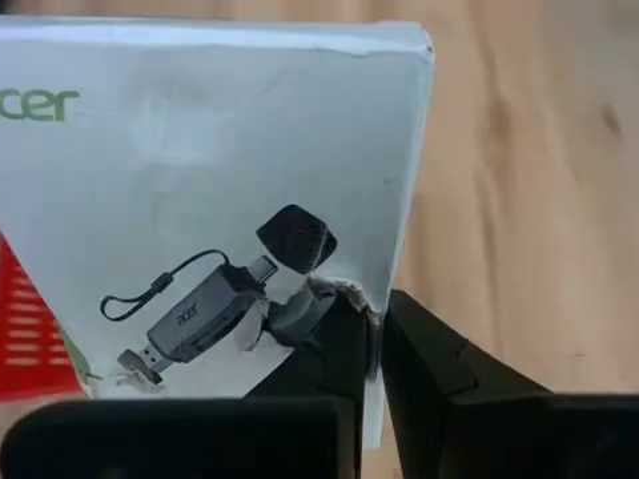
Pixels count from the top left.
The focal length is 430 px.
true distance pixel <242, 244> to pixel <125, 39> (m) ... 0.042
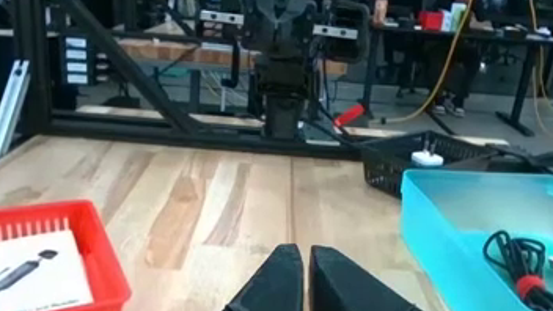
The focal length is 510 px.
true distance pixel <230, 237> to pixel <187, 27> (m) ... 1.561
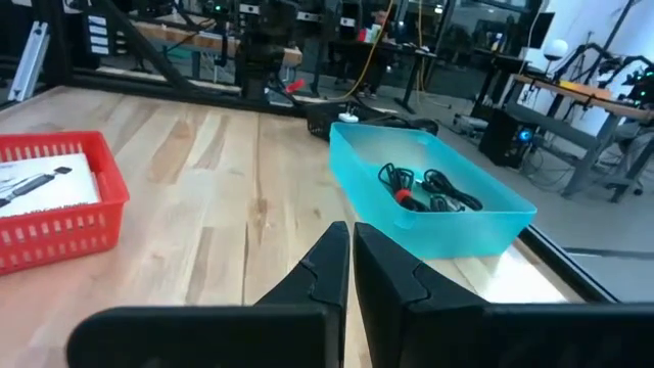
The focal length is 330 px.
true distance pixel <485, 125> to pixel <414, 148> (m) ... 3.834
